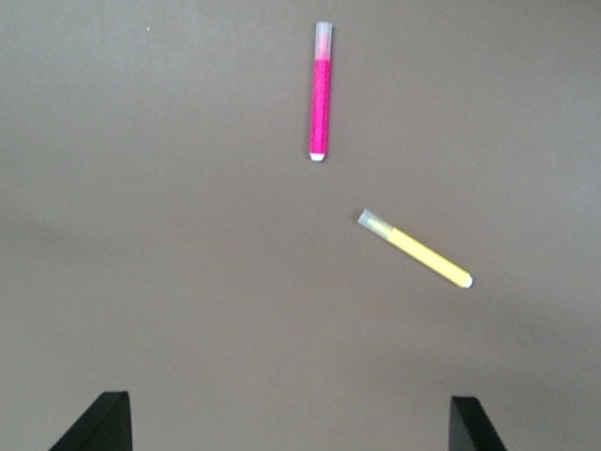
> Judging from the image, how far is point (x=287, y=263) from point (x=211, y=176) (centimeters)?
11.9
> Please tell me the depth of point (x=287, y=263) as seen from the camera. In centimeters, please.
57.0
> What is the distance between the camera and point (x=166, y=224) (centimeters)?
57.6
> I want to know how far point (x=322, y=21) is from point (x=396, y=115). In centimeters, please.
11.8
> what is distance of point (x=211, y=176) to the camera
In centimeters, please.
56.3
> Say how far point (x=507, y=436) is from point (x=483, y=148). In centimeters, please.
31.1
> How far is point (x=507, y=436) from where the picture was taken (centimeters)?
57.7
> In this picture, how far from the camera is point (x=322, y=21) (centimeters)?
52.8
